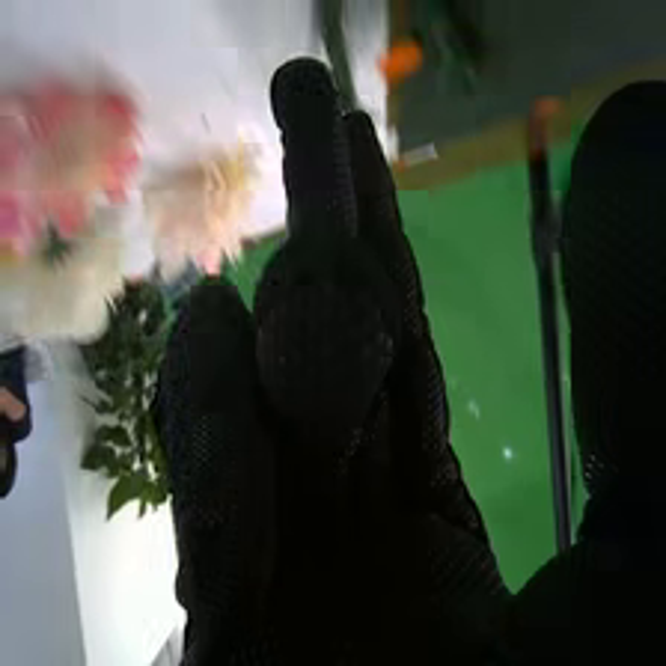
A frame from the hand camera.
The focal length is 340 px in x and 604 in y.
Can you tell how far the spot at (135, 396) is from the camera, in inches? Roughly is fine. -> Seen from the camera, the spot at (135, 396) lies at a depth of 114 in.
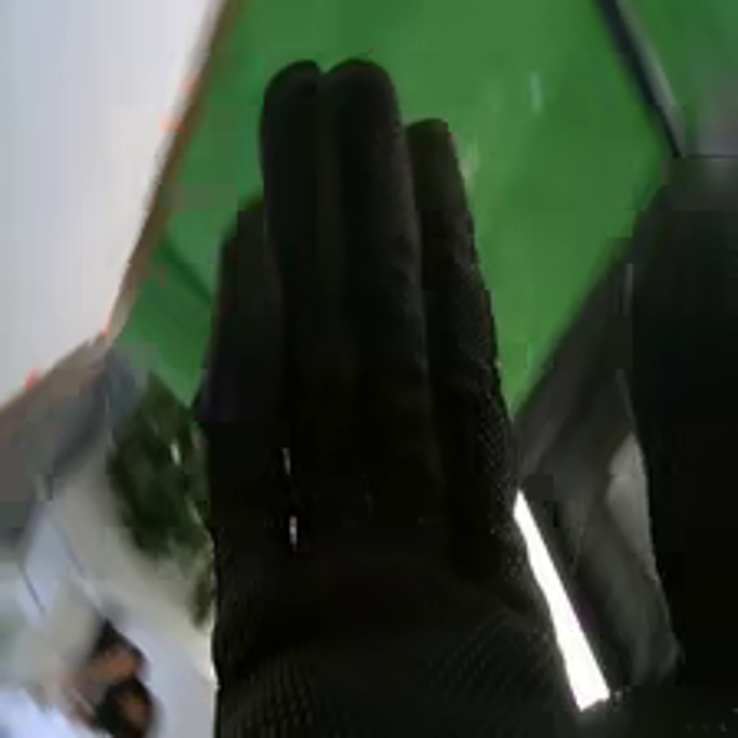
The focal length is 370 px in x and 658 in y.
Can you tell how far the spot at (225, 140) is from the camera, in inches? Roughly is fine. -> Seen from the camera, the spot at (225, 140) lies at a depth of 49 in.
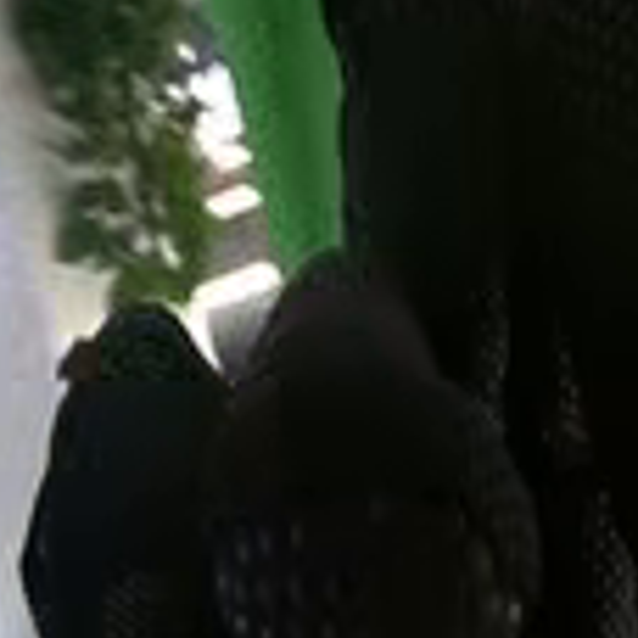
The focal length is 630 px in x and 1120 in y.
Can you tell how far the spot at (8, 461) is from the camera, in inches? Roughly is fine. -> Seen from the camera, the spot at (8, 461) lies at a depth of 128 in.
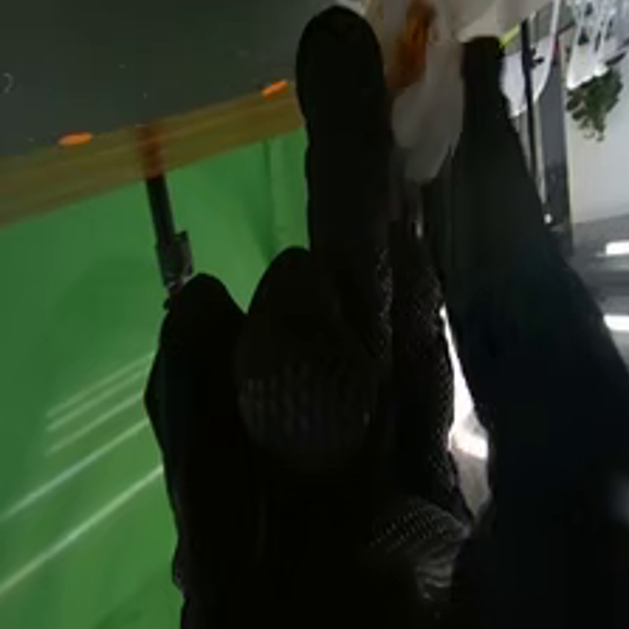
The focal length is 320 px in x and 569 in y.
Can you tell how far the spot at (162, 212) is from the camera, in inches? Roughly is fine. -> Seen from the camera, the spot at (162, 212) lies at a depth of 15 in.
